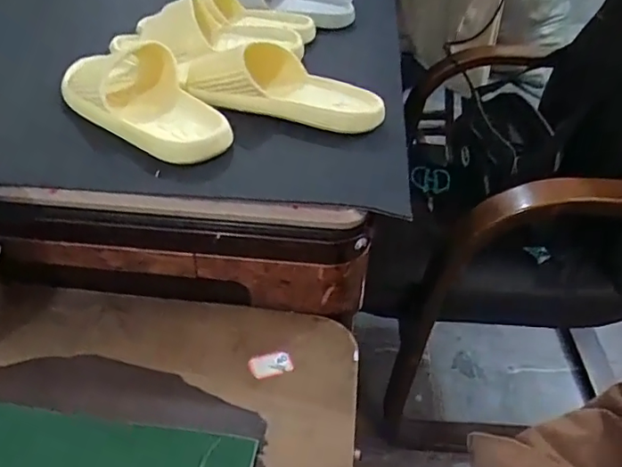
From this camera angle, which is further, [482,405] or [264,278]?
[482,405]

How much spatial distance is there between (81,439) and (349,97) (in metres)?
0.432

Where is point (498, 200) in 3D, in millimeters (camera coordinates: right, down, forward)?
(281, -49, 827)

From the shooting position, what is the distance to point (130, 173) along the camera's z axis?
54.5cm

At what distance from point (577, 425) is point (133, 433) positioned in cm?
32.1

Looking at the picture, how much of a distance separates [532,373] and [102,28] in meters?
1.246

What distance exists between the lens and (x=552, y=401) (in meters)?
1.332

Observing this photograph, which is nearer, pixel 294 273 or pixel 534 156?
pixel 294 273

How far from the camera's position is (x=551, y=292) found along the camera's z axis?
97.9 cm

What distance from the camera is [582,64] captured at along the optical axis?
1.090 metres

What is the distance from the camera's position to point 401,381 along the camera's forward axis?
3.742 feet

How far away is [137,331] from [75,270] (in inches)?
4.06

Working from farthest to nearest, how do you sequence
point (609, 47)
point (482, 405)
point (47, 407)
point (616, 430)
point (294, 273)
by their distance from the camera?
point (482, 405)
point (609, 47)
point (294, 273)
point (47, 407)
point (616, 430)

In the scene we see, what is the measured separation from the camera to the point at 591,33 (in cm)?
106.2

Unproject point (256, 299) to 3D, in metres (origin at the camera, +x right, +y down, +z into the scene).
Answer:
(-0.055, 0.067, 0.553)

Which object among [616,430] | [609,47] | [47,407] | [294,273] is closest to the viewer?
[616,430]

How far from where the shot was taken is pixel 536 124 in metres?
1.066

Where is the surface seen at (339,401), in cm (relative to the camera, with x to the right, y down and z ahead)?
(2.4, 14.1, 46.5)

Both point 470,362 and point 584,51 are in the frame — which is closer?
point 584,51

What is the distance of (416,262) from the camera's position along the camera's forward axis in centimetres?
98.1

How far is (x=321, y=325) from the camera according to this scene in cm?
53.9

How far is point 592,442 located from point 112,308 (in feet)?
1.391

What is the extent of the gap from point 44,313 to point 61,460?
0.166 m
